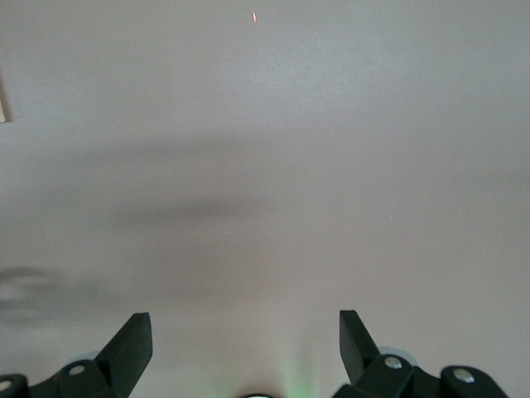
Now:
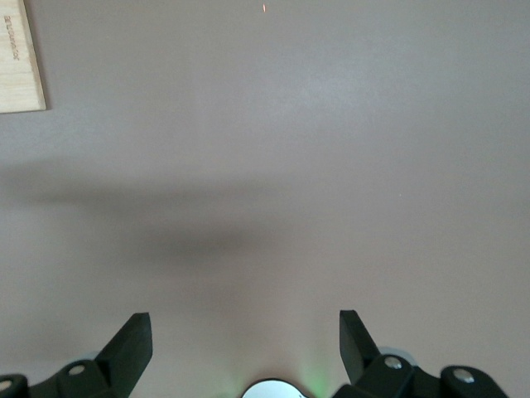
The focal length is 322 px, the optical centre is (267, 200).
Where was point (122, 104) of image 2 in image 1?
[95, 118]
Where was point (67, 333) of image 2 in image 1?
[41, 355]
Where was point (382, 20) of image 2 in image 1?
[380, 36]
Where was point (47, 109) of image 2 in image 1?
[7, 121]
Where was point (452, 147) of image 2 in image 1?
[445, 170]
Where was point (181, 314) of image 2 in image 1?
[164, 334]
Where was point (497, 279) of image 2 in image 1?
[479, 297]
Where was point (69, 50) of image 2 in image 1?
[30, 56]
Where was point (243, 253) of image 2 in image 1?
[228, 274]
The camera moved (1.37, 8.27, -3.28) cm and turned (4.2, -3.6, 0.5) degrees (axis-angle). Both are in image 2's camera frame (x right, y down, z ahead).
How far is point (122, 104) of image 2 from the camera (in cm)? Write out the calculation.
Match in image 1: (95, 118)
Lens distortion: small
Corrected for the turn = (95, 118) rotated by (-4.2, 3.6, -0.5) degrees = (122, 146)
Disparity in y = 146 − 104 = 42 px
Pixels from centre = 146 − 200 = -54 px
Depth = (focal length × move down − pixels from centre × move ahead) ÷ disparity = (322 × 8.27 − (-54) × (-3.28)) ÷ 42 = (2662.94 − 177.12) ÷ 42 = 2485.82 ÷ 42 = 59.2 cm
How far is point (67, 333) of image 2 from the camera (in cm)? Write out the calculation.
Match in image 1: (41, 355)
Lens distortion: small
Corrected for the turn = (41, 355) rotated by (-4.2, 3.6, -0.5) degrees = (64, 380)
Disparity in y = 380 − 333 = 47 px
Pixels from centre = 380 − 200 = 180 px
Depth = (focal length × move down − pixels from centre × move ahead) ÷ disparity = (322 × 8.27 − 180 × (-3.28)) ÷ 47 = (2662.94 − (-590.4)) ÷ 47 = 3253.34 ÷ 47 = 69.2 cm
